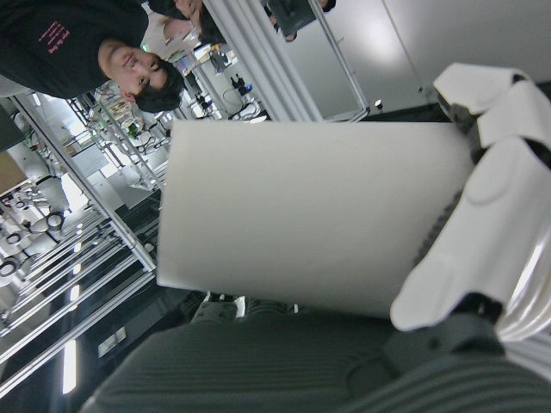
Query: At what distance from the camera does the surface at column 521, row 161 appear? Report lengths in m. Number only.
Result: 0.086
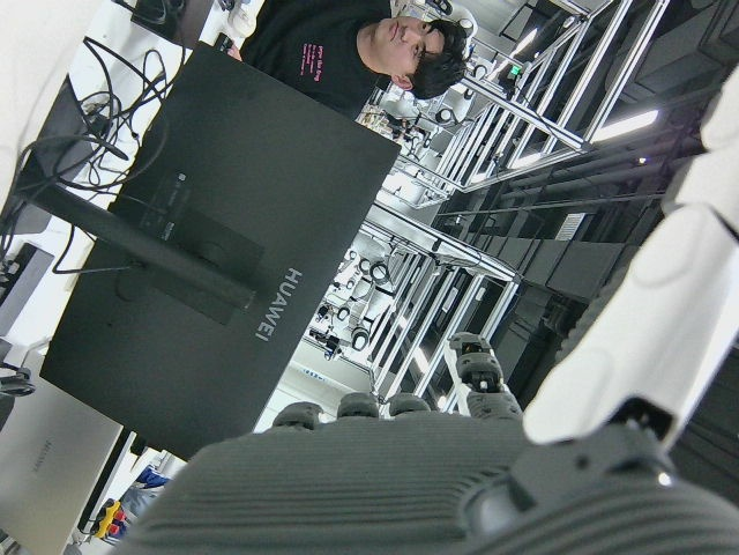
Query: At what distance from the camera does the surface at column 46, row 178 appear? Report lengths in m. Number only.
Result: 0.611
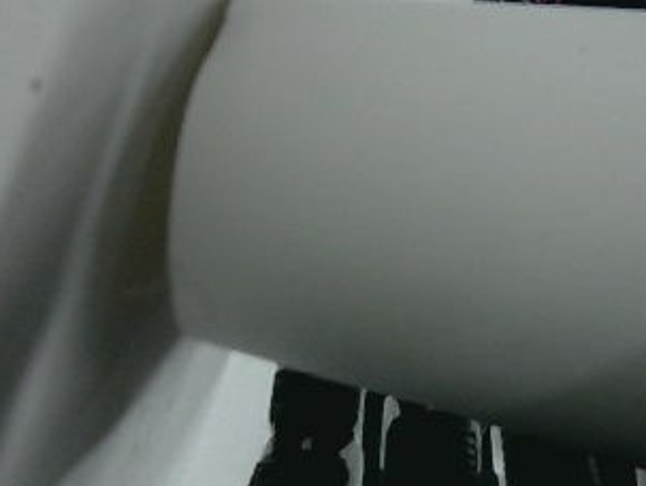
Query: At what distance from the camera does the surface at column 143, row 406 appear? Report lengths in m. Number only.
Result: 0.183
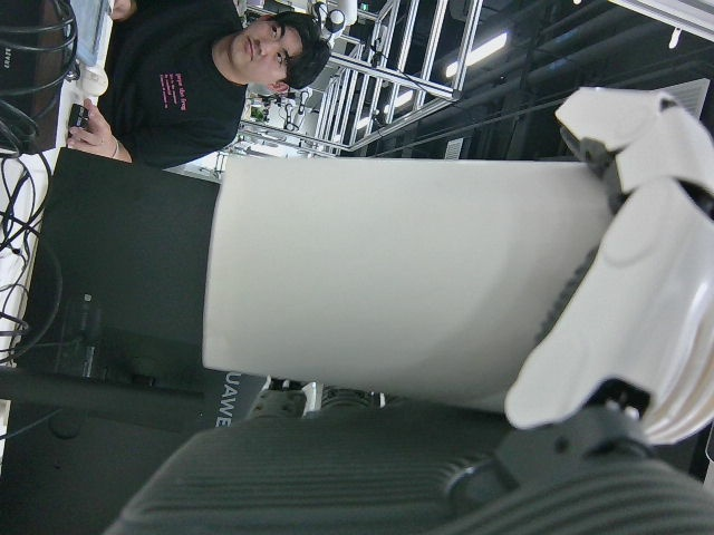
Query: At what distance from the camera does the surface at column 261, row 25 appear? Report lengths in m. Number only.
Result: 1.307
